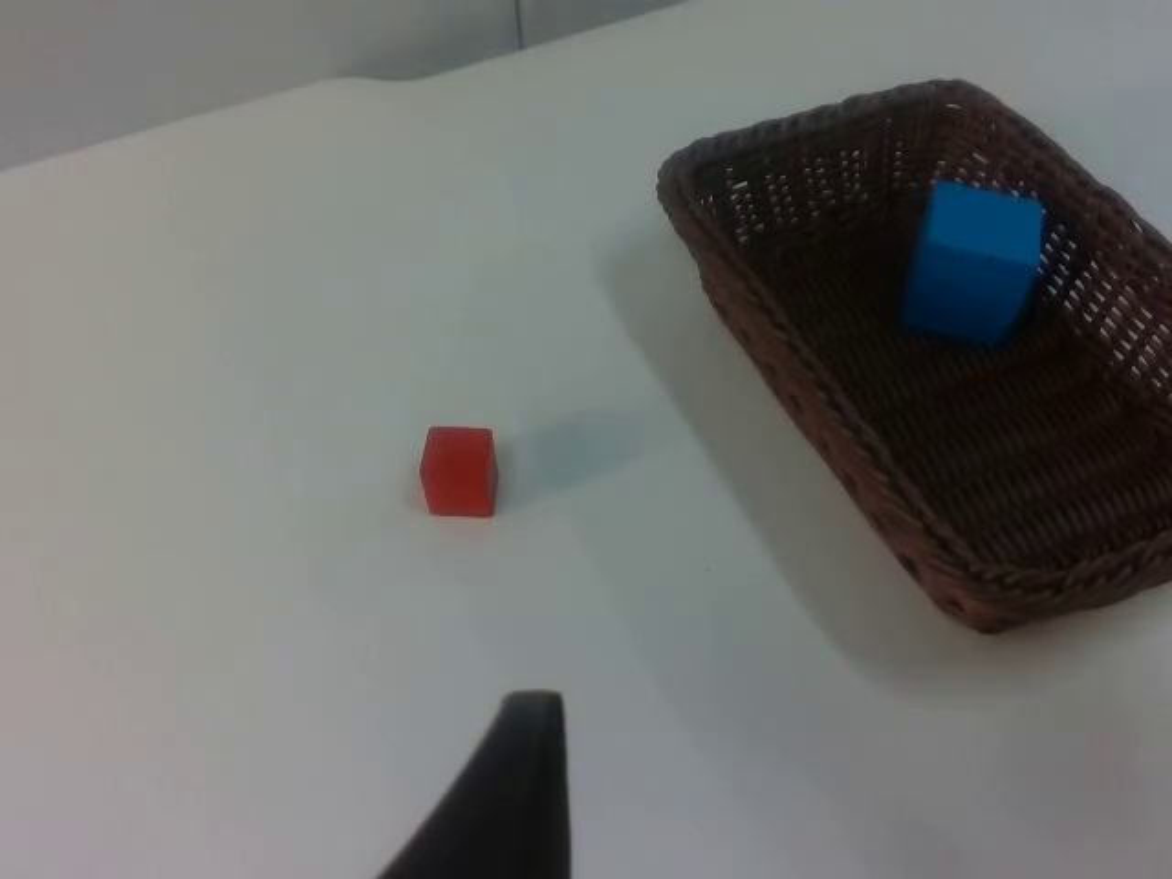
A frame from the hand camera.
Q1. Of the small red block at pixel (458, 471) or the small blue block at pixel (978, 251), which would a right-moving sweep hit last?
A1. the small blue block

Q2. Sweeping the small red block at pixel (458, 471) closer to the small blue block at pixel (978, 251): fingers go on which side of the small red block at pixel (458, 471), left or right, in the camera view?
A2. left

